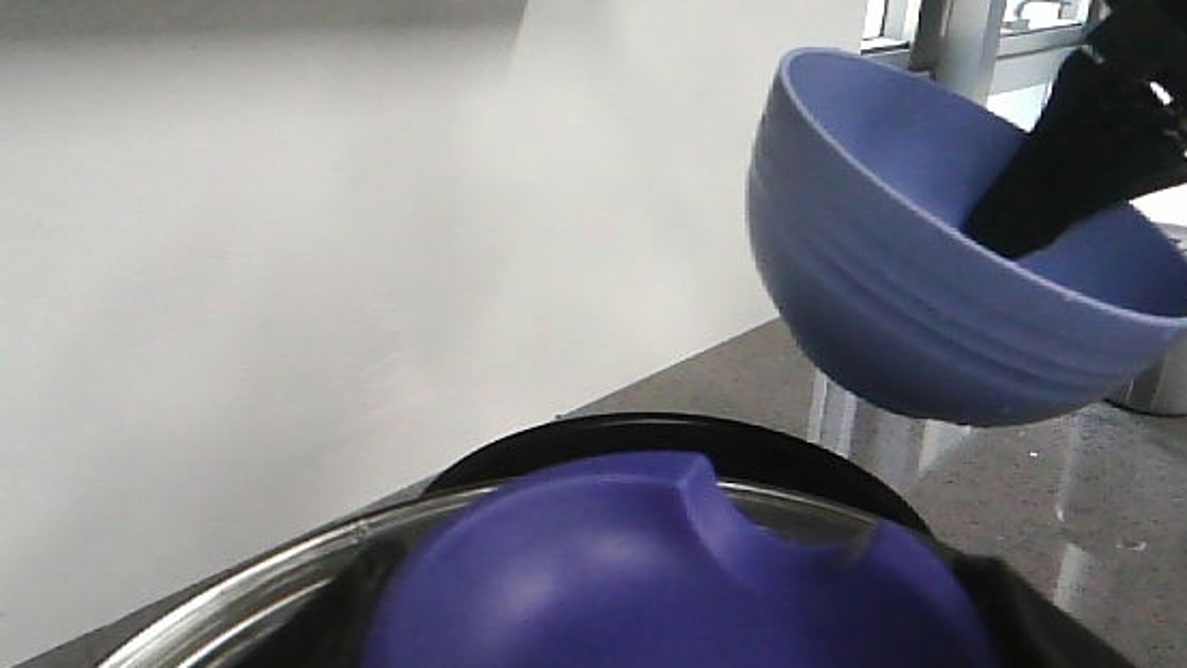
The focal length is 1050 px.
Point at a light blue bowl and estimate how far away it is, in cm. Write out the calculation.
Pixel: (851, 166)
Edges: (757, 138), (1116, 385)
Apparent size = √((1116 − 757)² + (385 − 138)²) = 436 px
Physical size ≈ 12.0 cm
Depth = focal length × physical size ÷ apparent size = 1050 × 12.0 ÷ 436 = 28.9 cm
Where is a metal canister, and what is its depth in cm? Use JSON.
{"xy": [1175, 385], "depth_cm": 76.3}
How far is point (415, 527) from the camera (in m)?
0.27
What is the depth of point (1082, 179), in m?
0.36
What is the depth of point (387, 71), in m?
0.50
